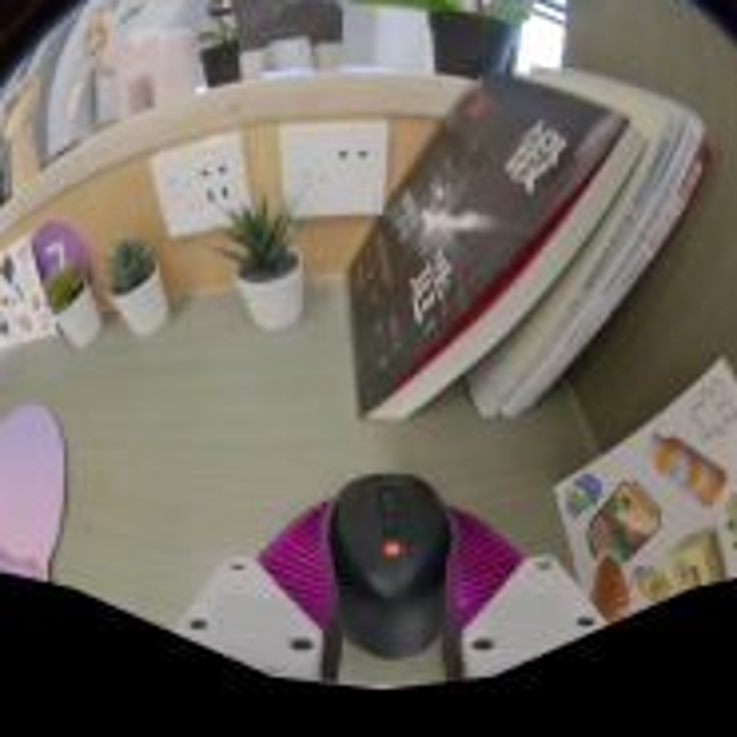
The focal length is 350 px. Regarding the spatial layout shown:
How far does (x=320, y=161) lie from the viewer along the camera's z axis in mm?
253

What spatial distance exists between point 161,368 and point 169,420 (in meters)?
0.061

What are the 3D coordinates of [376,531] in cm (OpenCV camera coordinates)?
(0.2, 5.8, 11.5)

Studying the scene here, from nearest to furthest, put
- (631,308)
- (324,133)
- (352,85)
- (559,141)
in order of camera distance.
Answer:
(559,141) → (631,308) → (352,85) → (324,133)

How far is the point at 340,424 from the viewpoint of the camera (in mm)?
249

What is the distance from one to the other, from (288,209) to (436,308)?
7.07 inches

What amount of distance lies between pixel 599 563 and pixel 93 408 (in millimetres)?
428

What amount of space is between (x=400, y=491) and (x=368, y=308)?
0.580 feet

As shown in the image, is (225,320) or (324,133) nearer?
(324,133)

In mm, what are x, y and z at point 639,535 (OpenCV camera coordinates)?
(158, 98, 138)

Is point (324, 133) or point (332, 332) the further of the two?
point (332, 332)

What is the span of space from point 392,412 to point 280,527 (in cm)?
11.0

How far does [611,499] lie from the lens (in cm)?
16.5

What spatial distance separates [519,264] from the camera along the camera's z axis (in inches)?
5.72

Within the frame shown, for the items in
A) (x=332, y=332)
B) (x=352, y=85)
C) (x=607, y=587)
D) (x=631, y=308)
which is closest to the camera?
(x=607, y=587)

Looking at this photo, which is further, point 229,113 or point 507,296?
point 229,113

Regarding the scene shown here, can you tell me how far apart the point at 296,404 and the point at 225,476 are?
77 millimetres

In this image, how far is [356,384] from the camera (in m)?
0.268

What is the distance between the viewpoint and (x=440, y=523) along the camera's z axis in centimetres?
12.1

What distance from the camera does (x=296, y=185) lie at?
0.267 metres

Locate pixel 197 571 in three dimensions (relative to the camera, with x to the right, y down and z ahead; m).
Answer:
(-0.112, 0.130, 0.176)

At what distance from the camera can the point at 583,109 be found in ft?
0.332

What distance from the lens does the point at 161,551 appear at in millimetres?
181
